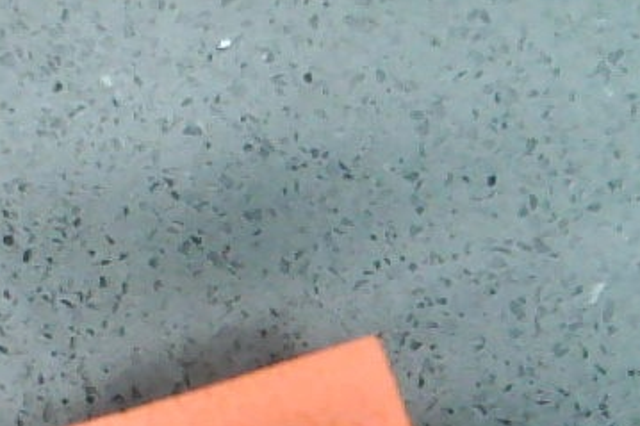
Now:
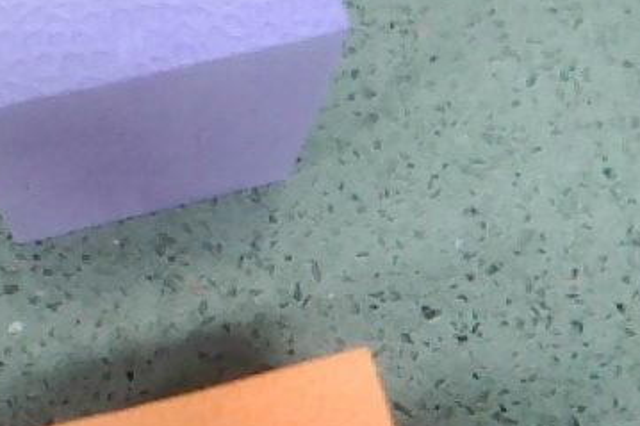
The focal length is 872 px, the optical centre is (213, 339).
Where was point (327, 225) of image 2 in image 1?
out of view
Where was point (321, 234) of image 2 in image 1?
out of view
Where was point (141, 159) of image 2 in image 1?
out of view
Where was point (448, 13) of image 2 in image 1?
out of view
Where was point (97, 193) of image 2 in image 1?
out of view
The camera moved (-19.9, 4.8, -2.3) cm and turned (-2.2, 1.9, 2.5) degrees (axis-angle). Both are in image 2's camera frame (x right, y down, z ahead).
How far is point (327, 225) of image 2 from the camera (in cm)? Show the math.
In image 1: out of view, so can't triangulate
Depth ≈ 18.5 cm
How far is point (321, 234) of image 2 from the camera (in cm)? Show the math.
In image 1: out of view, so can't triangulate
Depth ≈ 18.5 cm
